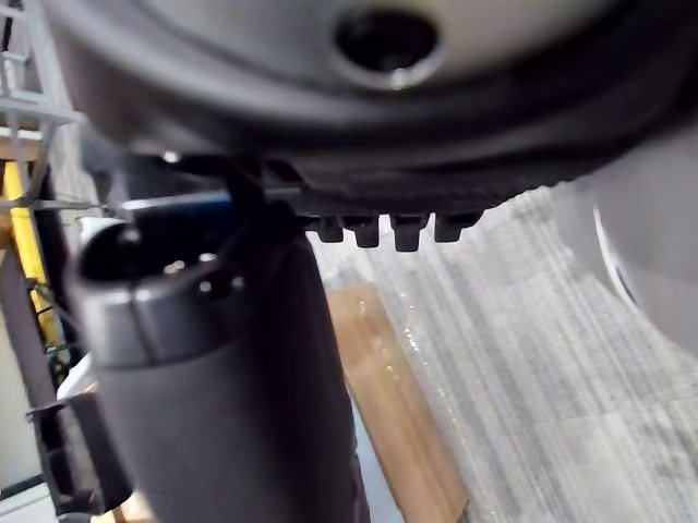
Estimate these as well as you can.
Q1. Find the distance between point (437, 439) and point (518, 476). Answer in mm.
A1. 179

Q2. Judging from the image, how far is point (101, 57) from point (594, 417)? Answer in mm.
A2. 796

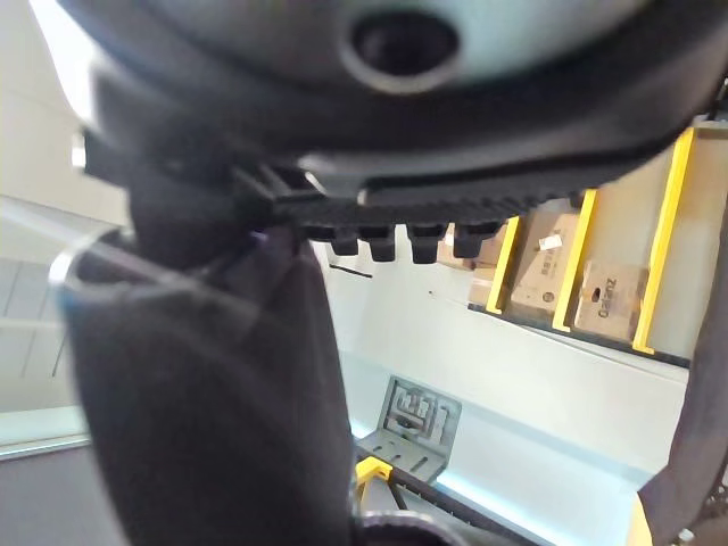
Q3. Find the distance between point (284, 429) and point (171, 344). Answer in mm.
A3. 25

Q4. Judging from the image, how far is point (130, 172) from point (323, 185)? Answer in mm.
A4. 35

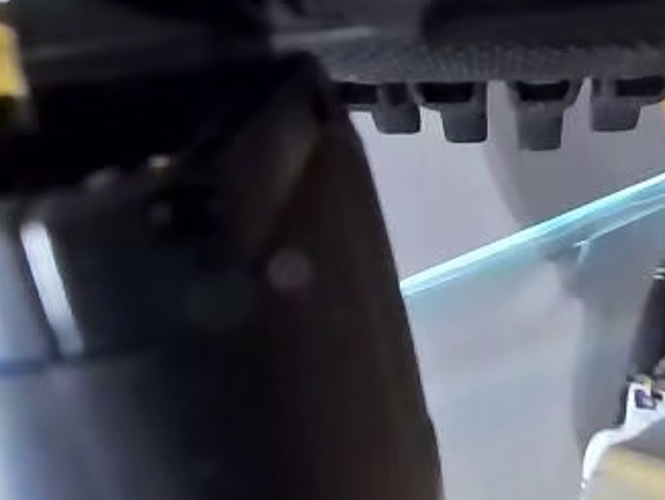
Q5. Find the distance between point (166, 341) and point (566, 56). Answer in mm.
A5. 49

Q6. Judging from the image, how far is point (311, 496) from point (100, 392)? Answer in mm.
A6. 22

